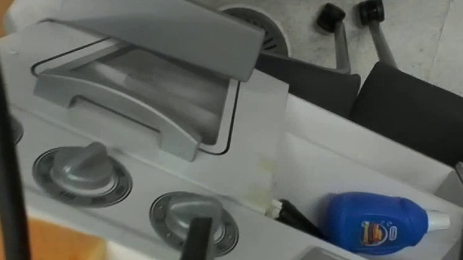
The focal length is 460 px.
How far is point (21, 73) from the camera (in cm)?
35.3
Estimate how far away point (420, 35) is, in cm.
103.8
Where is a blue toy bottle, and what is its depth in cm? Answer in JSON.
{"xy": [374, 224], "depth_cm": 48.1}
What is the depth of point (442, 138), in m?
0.637
